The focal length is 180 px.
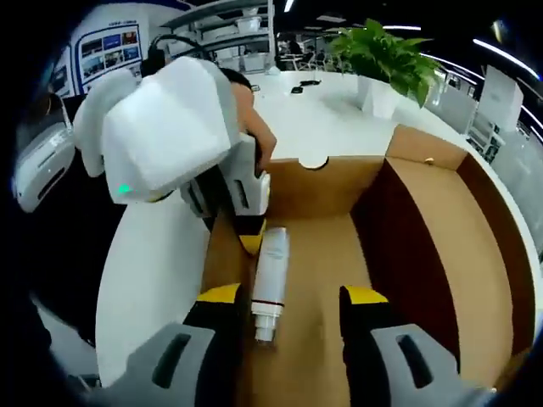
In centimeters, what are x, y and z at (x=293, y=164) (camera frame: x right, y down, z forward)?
(0.7, -4.0, 16.5)

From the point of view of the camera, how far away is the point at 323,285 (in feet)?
0.565

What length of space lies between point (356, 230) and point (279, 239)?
0.101 m

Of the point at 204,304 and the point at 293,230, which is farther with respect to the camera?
the point at 293,230

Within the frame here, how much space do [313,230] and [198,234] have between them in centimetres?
15.3

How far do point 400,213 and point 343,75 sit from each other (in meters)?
1.413

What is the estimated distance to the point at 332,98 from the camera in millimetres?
576

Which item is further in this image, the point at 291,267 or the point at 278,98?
the point at 278,98

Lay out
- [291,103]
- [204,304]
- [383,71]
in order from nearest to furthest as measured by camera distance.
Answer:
[204,304] < [383,71] < [291,103]

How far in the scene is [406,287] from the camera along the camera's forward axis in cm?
12.1

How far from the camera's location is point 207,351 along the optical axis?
0.044 m

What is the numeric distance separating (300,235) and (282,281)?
2.82 inches

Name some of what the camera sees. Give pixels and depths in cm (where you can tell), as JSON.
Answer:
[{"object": "brown cardboard shoe box", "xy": [407, 246], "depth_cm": 12.8}, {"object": "potted plant", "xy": [386, 68]}]

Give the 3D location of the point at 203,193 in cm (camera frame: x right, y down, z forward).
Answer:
(-7.1, -1.1, 14.2)

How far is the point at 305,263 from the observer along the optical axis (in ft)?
0.624

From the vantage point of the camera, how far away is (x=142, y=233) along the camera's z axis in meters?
0.223

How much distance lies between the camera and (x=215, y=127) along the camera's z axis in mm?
72

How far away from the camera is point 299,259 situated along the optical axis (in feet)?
0.633
